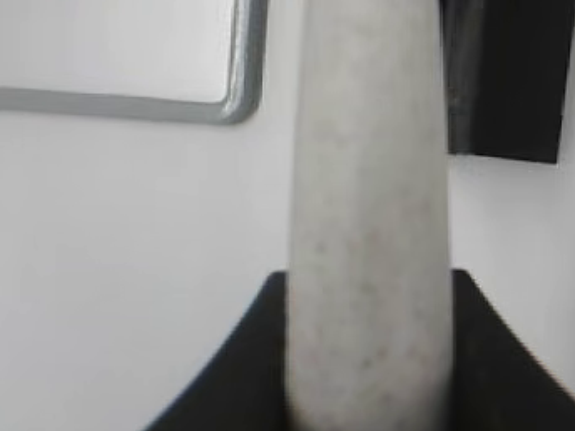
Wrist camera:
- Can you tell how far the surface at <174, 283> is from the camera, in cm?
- approx. 33 centimeters
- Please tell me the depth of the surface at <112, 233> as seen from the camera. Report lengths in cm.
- approx. 33 centimeters
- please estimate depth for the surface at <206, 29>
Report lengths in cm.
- approx. 31 centimeters
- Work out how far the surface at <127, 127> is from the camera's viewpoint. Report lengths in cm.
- approx. 33 centimeters
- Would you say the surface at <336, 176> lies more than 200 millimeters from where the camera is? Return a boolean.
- false
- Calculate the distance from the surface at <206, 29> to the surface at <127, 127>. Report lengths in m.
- approx. 0.05 meters
